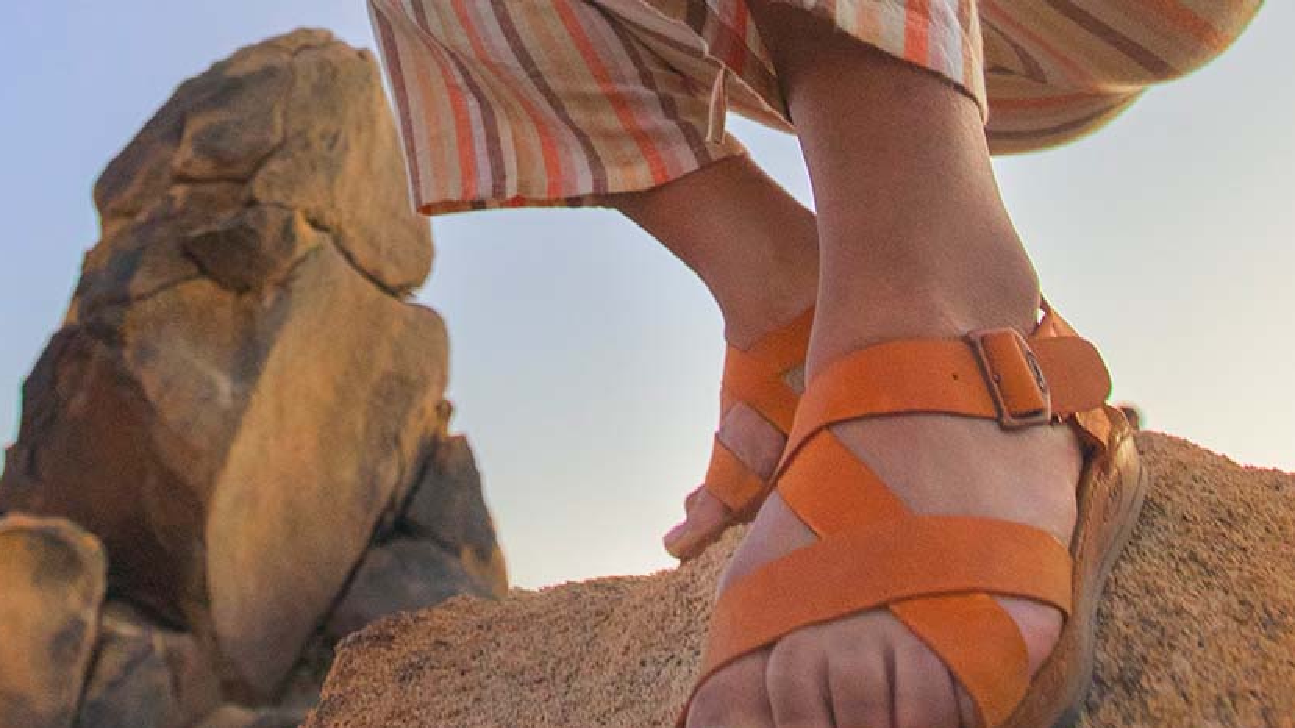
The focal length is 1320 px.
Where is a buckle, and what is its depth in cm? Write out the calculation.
Location: (1013, 378)
Opposite edges: (988, 328), (1038, 425)
Span in the image = √((1038 − 988)² + (425 − 328)²) = 109 px
True span ≈ 3.4 cm
Depth = focal length × true span ÷ span in the image = 1320 × 3.4 ÷ 109 = 41.2 cm
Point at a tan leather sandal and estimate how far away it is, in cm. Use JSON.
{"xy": [920, 597], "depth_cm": 38.3}
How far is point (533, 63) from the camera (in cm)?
60.3
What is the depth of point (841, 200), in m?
0.427
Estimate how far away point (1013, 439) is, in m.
0.417
